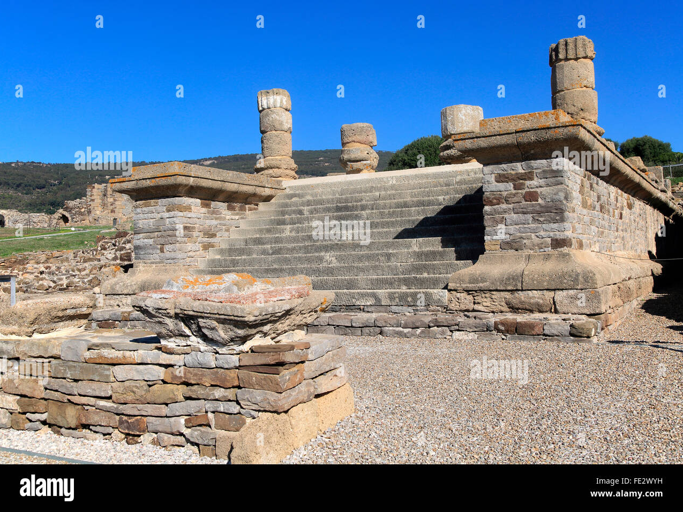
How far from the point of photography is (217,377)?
3.57m

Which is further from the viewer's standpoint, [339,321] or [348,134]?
[348,134]

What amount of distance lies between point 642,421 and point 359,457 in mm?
1890

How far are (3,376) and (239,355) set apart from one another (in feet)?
6.96

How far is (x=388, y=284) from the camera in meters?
7.90

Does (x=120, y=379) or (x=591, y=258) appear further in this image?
(x=591, y=258)

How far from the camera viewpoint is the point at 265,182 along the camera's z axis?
37.2 ft

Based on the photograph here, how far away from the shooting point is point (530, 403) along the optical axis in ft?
13.9

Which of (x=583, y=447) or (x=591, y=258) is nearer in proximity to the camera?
(x=583, y=447)

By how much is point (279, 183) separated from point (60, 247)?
1052 cm

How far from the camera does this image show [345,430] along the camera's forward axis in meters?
3.80

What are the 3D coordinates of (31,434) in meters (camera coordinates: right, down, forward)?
(-2.23, 1.28, 4.17)

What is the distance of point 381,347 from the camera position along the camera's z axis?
6.66 meters

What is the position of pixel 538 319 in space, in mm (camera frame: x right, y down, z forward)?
(2238, 723, 6607)

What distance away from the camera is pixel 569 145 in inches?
274

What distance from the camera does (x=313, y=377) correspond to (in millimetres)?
3799

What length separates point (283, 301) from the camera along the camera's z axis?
363 centimetres

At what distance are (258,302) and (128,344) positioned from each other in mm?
1191

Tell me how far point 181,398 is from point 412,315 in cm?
414

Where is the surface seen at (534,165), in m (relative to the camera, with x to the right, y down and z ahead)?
(2.35, -1.10, 7.08)

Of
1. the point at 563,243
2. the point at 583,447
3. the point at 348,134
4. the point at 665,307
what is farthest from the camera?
the point at 348,134

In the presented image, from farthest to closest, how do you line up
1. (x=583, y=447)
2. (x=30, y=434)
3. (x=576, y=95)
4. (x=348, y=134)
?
1. (x=348, y=134)
2. (x=576, y=95)
3. (x=30, y=434)
4. (x=583, y=447)

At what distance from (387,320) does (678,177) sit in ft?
99.7
